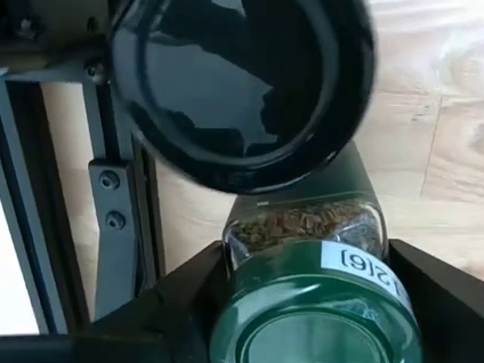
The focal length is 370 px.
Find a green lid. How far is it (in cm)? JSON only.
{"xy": [317, 330], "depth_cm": 6.9}
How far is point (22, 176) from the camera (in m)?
0.182
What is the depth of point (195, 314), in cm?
7.1
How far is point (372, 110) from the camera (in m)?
0.155
